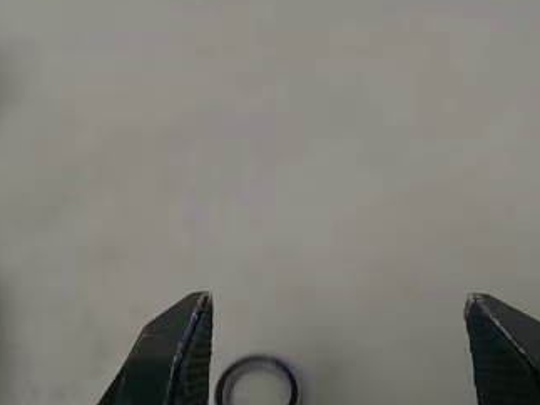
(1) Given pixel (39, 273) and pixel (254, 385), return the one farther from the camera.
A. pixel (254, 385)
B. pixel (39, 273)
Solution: B. pixel (39, 273)
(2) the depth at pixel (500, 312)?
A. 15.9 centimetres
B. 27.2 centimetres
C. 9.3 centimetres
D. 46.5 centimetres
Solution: C. 9.3 centimetres
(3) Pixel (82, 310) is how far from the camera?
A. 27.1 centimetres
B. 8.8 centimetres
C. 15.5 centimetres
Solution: C. 15.5 centimetres
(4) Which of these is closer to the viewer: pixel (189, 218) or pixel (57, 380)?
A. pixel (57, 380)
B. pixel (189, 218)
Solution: A. pixel (57, 380)
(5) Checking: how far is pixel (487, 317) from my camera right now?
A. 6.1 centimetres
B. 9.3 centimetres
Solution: B. 9.3 centimetres
